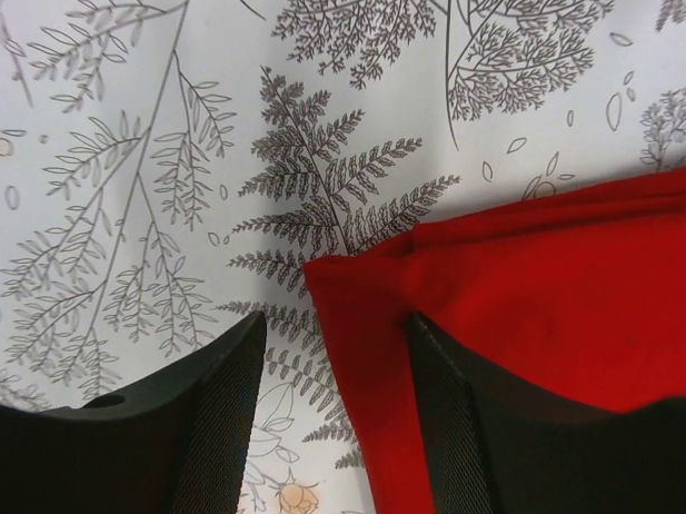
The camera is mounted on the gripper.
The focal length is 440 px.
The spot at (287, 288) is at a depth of 15.8 cm.
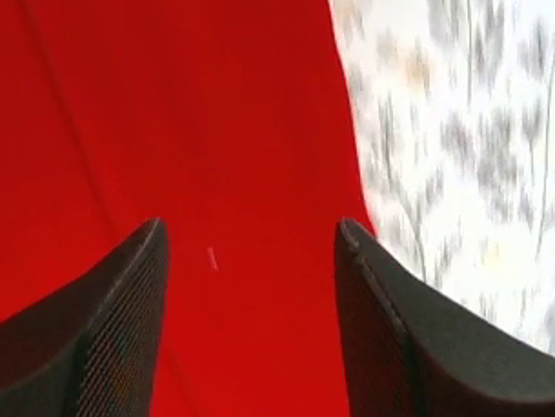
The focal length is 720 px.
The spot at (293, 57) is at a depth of 27.0 cm.
